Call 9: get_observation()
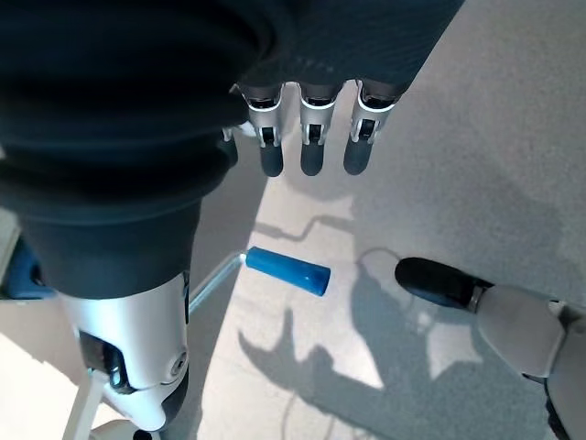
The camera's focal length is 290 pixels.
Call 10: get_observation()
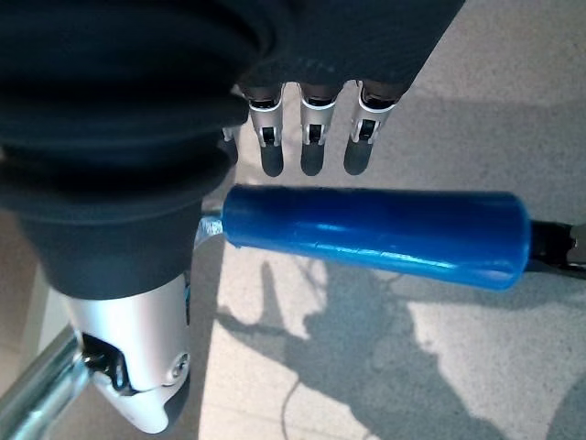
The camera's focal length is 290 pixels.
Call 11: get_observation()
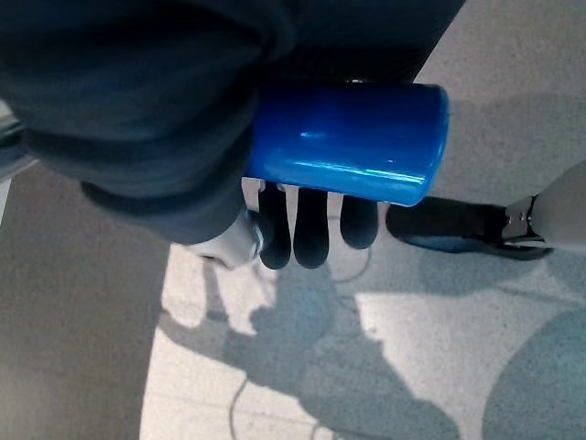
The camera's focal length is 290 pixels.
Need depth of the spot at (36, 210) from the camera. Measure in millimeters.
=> 474 mm.
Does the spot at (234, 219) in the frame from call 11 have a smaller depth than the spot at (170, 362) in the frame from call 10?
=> Yes.
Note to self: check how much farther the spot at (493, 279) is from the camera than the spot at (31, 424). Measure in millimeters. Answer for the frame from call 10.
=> 24 mm.
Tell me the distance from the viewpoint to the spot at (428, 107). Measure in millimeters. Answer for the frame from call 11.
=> 71 mm.
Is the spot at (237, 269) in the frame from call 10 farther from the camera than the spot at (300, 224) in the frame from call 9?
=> No.
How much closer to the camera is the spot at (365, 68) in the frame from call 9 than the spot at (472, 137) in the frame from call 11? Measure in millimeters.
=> 308 mm.
